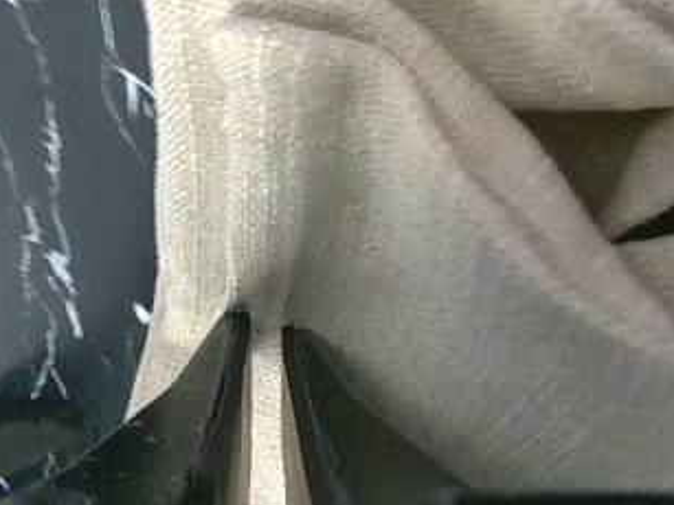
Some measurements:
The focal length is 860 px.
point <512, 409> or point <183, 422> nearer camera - Point <183, 422>
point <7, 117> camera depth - 19.8 centimetres
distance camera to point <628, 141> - 10.7 centimetres
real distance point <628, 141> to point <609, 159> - 0.4 centimetres
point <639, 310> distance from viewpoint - 10.5 centimetres
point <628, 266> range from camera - 10.8 centimetres
